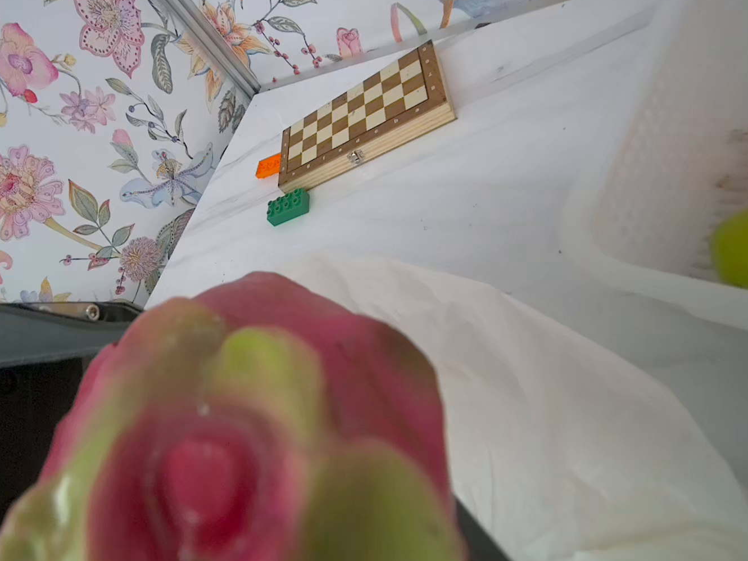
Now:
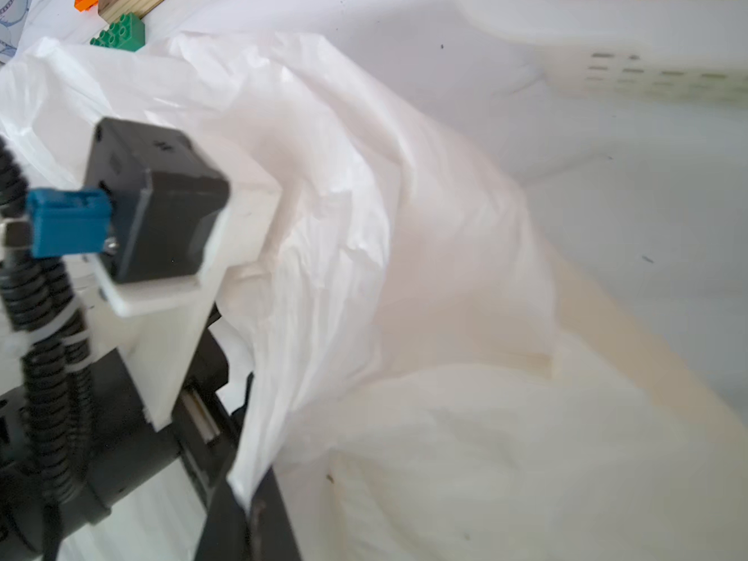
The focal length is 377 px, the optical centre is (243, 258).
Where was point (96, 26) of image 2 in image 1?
[271, 190]
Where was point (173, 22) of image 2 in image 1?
[334, 197]
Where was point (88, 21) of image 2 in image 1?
[264, 185]
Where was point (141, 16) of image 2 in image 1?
[307, 189]
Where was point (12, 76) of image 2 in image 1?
[309, 270]
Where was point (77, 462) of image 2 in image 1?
moved
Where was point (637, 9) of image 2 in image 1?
[683, 285]
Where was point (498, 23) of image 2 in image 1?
[593, 274]
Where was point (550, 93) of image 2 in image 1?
[655, 301]
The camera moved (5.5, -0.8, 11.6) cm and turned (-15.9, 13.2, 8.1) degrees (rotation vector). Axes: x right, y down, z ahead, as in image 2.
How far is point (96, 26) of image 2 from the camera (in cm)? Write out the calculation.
In image 1: (271, 190)
Lens distortion: small, but non-square pixels can throw off triangulation
Depth by eye ≈ 46.3 cm
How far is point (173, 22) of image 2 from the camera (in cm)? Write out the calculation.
In image 1: (334, 197)
Lens distortion: small, but non-square pixels can throw off triangulation
Depth by eye ≈ 38.1 cm
